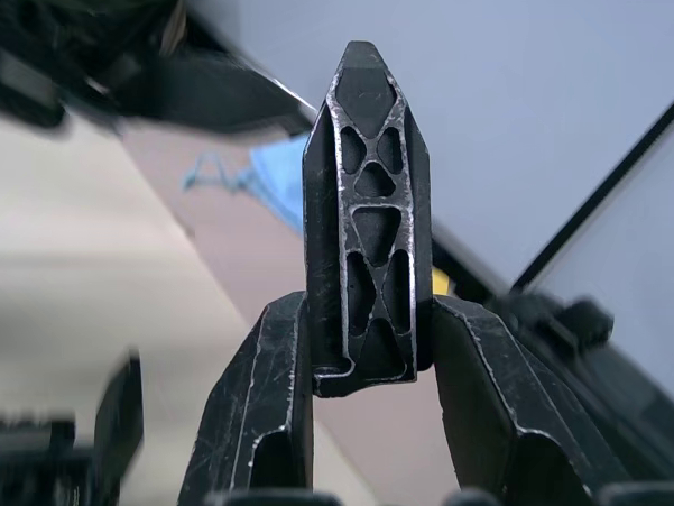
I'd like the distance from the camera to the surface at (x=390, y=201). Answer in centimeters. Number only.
9.3

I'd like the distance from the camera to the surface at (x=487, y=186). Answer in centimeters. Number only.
81.7

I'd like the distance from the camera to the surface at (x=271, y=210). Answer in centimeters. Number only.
62.3

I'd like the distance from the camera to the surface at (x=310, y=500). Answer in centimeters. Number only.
4.8

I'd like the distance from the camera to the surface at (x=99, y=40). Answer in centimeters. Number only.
14.4

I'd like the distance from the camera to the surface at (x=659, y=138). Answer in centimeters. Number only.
67.6

